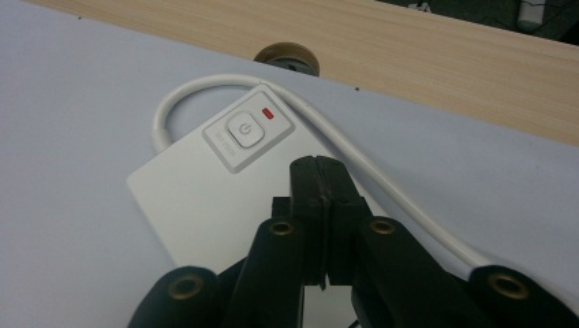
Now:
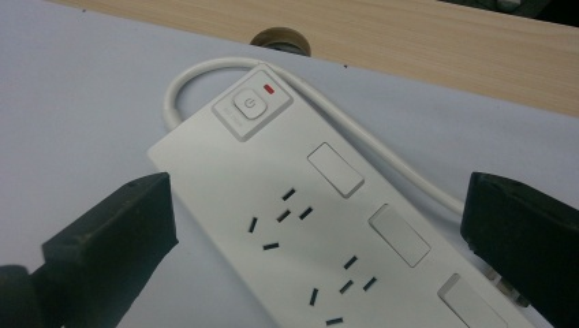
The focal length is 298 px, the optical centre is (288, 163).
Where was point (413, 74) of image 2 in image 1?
[432, 100]
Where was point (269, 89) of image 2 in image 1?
[268, 114]
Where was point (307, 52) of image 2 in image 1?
[316, 71]
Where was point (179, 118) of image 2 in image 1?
[168, 139]
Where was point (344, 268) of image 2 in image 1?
out of view
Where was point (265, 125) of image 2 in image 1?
[261, 155]
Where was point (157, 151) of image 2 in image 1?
[137, 178]
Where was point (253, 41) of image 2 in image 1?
[257, 57]
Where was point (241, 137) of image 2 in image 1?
[232, 168]
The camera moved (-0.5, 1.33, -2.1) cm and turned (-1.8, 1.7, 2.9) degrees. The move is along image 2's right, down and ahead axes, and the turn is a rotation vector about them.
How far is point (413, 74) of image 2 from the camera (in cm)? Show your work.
Same point in image 1: (432, 100)
Lens distortion: small
Corrected for the turn = (432, 100) rotated by (1.8, -1.7, -2.9) degrees = (419, 84)
Shift in y = 84 − 74 = 10 px
Pixels from centre = 84 − 163 = -79 px
Depth = (focal length × move down − pixels from centre × move ahead) ÷ shift = (298 × 1.33 − (-79) × (-2.1)) ÷ 10 = (396.34 − 165.9) ÷ 10 = 230.44 ÷ 10 = 23.0 cm
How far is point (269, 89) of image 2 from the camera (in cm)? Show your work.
Same point in image 1: (268, 114)
Lens distortion: small
Corrected for the turn = (268, 114) rotated by (1.8, -1.7, -2.9) degrees = (256, 106)
Shift in y = 106 − 89 = 17 px
Pixels from centre = 106 − 163 = -57 px
Depth = (focal length × move down − pixels from centre × move ahead) ÷ shift = (298 × 1.33 − (-57) × (-2.1)) ÷ 17 = (396.34 − 119.7) ÷ 17 = 276.64 ÷ 17 = 16.3 cm
